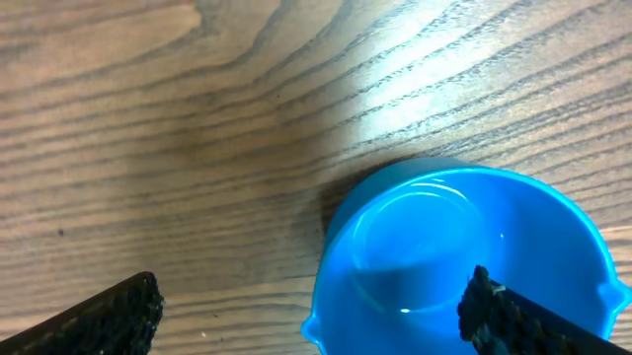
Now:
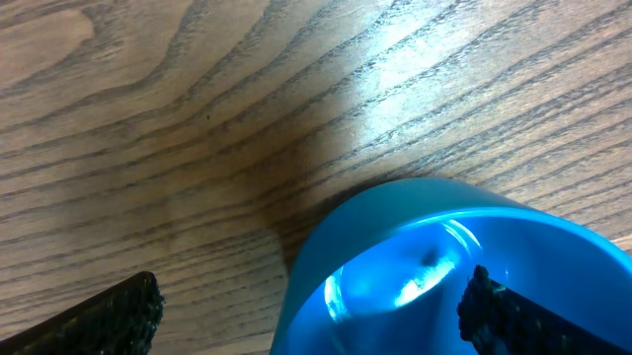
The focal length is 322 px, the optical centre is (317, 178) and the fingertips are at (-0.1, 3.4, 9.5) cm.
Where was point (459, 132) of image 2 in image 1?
[475, 128]
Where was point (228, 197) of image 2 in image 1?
[284, 161]
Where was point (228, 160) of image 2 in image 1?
[289, 131]
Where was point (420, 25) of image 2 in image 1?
[452, 40]
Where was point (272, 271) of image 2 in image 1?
[311, 225]
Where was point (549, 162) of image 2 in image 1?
[546, 160]
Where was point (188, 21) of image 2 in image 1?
[273, 20]
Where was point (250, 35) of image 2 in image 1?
[319, 35]
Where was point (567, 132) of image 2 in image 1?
[563, 137]
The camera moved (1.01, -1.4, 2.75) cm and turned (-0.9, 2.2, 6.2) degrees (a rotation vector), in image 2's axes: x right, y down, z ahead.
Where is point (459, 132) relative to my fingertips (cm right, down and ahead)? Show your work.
Match in image 1: (475, 128)
Lens distortion: small
With the camera's turn undone = (475, 128) rotated by (0.9, -2.2, -6.2) degrees = (454, 108)
Shift in y = 108 - 132 = -24 px
Pixels from centre = 108 - 178 = -70 px
Depth = (focal length · move down - pixels from centre · move ahead) / shift = (322 · (-1.4) - (-70) · 2.75) / (-24) = (-450.8 - (-192.5)) / (-24) = -258.3 / (-24) = 10.8 cm
Right of the camera = (x - centre x) · depth / focal length = (459 - 317) · 10.8 / 322 = 4.8 cm
Down from the camera = (y - centre y) · depth / focal length = (132 - 178) · 10.8 / 322 = -1.5 cm
Offset = (right, down, depth) - fingertips = (4.8, -1.5, 10.8) - (-0.1, 3.4, 9.5) = (4.9, -4.9, 1.3) cm
If I closed now, would that point be between the fingertips? no
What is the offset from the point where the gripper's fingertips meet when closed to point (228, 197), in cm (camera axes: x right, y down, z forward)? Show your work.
Match in image 1: (284, 161)
Lens distortion: small
With the camera's turn undone = (284, 161) rotated by (0.9, -2.2, -6.2) degrees = (270, 160)
Shift in x = 270 - 228 = 42 px
Pixels from centre = 270 - 317 = -47 px
Depth = (focal length · move right - pixels from centre · move ahead) / shift = (322 · 1.01 - (-47) · 2.75) / 42 = (325.22 - (-129.25)) / 42 = 454.47 / 42 = 10.8 cm
Right of the camera = (x - centre x) · depth / focal length = (228 - 317) · 10.8 / 322 = -3.0 cm
Down from the camera = (y - centre y) · depth / focal length = (197 - 178) · 10.8 / 322 = 0.6 cm
Offset = (right, down, depth) - fingertips = (-3.0, 0.6, 10.8) - (-0.1, 3.4, 9.5) = (-2.9, -2.8, 1.3) cm
If I closed now, would that point be between the fingertips? no
